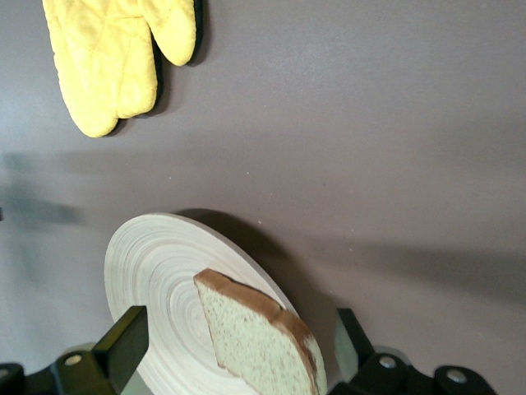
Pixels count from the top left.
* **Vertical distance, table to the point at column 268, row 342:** 5 centimetres
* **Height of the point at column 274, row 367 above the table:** 4 centimetres
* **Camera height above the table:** 23 centimetres
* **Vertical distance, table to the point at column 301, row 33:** 0 centimetres
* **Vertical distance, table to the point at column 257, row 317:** 5 centimetres
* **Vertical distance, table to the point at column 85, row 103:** 2 centimetres
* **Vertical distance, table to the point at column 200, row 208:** 0 centimetres
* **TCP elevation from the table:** 12 centimetres
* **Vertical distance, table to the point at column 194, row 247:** 2 centimetres
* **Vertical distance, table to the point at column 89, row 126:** 2 centimetres
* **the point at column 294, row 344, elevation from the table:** 5 centimetres
